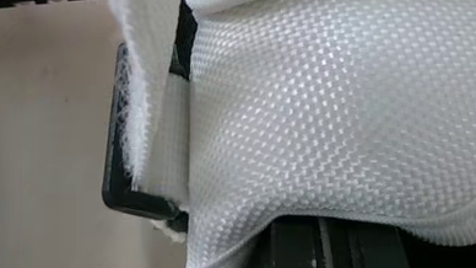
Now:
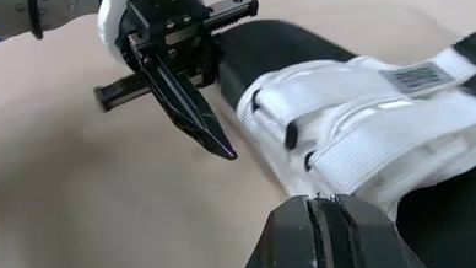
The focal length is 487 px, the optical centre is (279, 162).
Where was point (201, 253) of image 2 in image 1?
[86, 207]
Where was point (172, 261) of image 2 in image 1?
[49, 207]
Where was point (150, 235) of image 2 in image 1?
[43, 156]
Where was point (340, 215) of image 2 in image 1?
on the gripper
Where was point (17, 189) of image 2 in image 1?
out of view
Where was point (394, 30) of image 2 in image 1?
out of view
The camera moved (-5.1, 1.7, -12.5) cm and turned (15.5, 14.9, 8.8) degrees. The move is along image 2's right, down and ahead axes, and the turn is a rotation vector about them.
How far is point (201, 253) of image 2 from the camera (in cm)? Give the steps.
Match in image 1: (86, 207)
Lens distortion: small
Corrected for the turn = (86, 207) rotated by (-15.5, -14.9, -8.8) degrees = (-83, 416)
Disparity in x = -83 - 201 = -284 px
Pixels from centre = -83 - 279 = -362 px
Depth = (focal length * move right - pixels from centre * move ahead) / disparity = (487 * (-5.1) - (-362) * (-12.5)) / (-284) = (-2483.7 - 4525) / (-284) = -7008.7 / (-284) = 24.7 cm
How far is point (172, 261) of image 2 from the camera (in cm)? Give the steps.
Match in image 1: (49, 207)
Lens distortion: small
Corrected for the turn = (49, 207) rotated by (-15.5, -14.9, -8.8) degrees = (-138, 428)
Disparity in x = -138 - 172 = -310 px
Pixels from centre = -138 - 279 = -417 px
Depth = (focal length * move right - pixels from centre * move ahead) / disparity = (487 * (-5.1) - (-417) * (-12.5)) / (-310) = (-2483.7 - 5212.5) / (-310) = -7696.2 / (-310) = 24.8 cm
